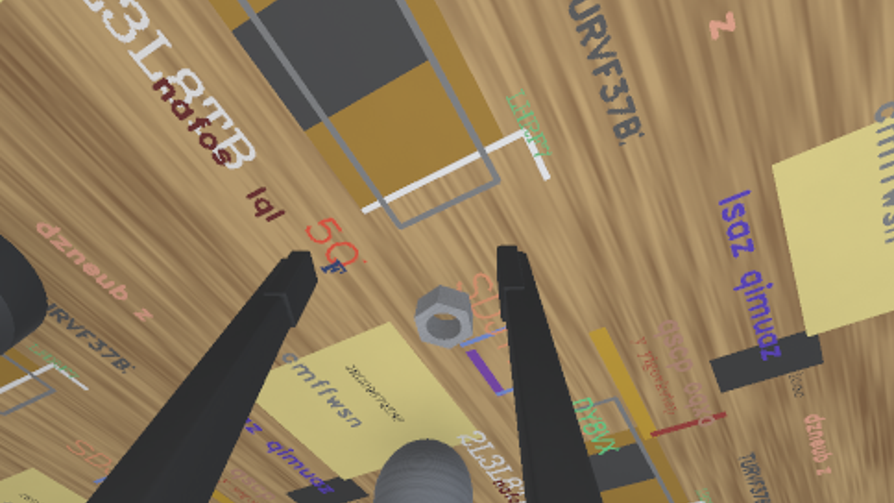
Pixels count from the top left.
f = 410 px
1. In the wrist-mounted camera's picture, how far above or below the tool's aim does the ball appear? In meters, please. Roughly is fine.
down by 0.17m
2. Give the along-axis distance from the fingertip plane to the ball. In meters, please. Roughly is fine.
0.02m
3. How far ahead of your fingertips is the nut, counting only the way the gripper faces? In meters, please. Roughly is fine.
0.06m
4. In gripper terms, how much left/right and up/down until the tool tip points at pixel 616,485? In meters, please. Roughly is fine.
right by 0.12m, down by 0.23m
5. Would you say pixel 495,30 is left or right of the gripper?
right
6. Along the gripper frame's vertical axis, how far is the nut from where the gripper points? In meters, please. Roughly is fine.
down by 0.08m
7. depth of pixel 495,30
In meters, please. Roughly is fine.
0.15m
8. How far does the hand need to go straight ahead to be even with pixel 616,485? In meters, please. Roughly is fine.
0.06m
